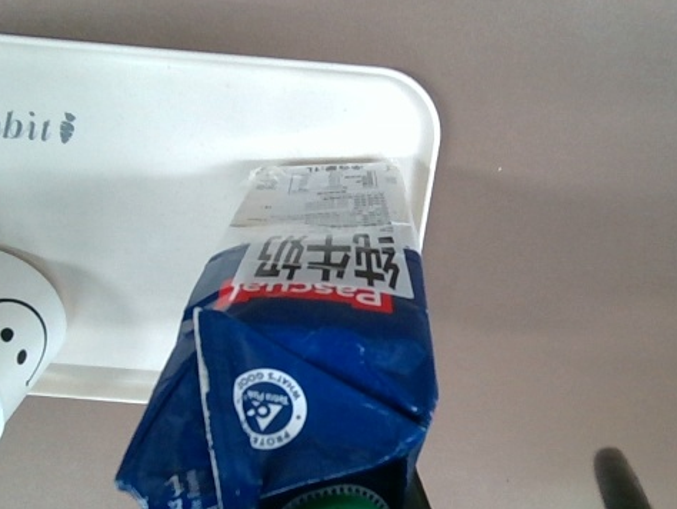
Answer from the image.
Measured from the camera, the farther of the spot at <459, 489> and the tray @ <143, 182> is the spot at <459, 489>.
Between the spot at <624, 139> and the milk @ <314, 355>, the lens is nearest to the milk @ <314, 355>.
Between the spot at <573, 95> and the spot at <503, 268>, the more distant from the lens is the spot at <503, 268>.
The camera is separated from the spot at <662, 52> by 27.7 centimeters.
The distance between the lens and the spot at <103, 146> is 30.2 centimeters.
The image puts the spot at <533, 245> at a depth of 32.4 centimeters.
